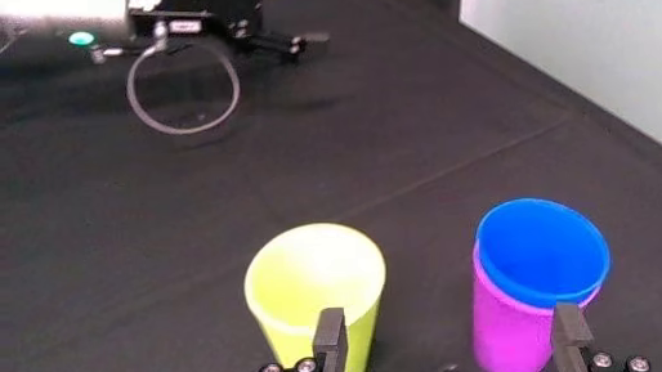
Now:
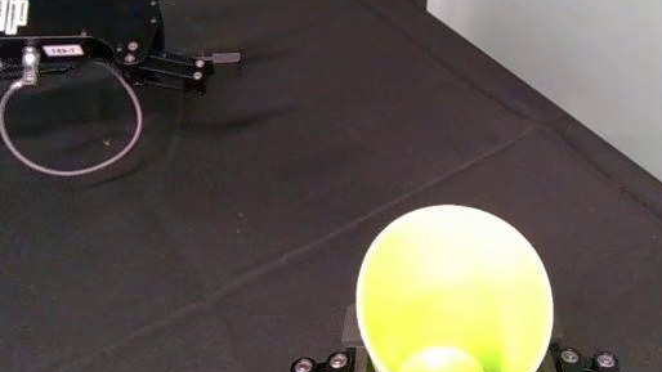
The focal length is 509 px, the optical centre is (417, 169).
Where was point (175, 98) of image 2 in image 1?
[257, 85]
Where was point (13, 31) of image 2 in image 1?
[149, 8]
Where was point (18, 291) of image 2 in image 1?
[138, 223]
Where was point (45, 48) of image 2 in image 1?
[172, 23]
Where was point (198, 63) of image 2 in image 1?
[295, 40]
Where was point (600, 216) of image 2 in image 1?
[635, 184]
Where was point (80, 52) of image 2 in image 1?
[198, 28]
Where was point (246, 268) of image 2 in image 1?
[329, 213]
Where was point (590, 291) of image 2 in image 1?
[630, 239]
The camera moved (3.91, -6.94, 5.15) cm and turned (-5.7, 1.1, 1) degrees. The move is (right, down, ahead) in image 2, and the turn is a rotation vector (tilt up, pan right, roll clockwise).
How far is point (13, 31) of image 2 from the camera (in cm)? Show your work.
Match in image 1: (149, 8)
Lens distortion: small
Without the rotation = (149, 8) rotated by (5.7, -1.1, -1) degrees = (123, -47)
Shift in x = 123 - 13 = 110 px
Pixels from centre = 123 - 417 = -294 px
Depth = (focal length * move right - pixels from centre * move ahead) / shift = (509 * 3.91 - (-294) * 5.15) / 110 = (1990.19 - (-1514.1)) / 110 = 3504.29 / 110 = 31.9 cm
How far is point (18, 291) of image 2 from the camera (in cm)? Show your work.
Match in image 1: (138, 223)
Lens distortion: small
Without the rotation = (138, 223) rotated by (5.7, -1.1, -1) degrees = (127, 177)
Shift in y = 177 - 291 = -114 px
Pixels from centre = 177 - 169 = 8 px
Depth = (focal length * move down - pixels from centre * move ahead) / shift = (509 * (-6.94) - 8 * 5.15) / (-114) = (-3532.46 - 41.2) / (-114) = -3573.66 / (-114) = 31.3 cm
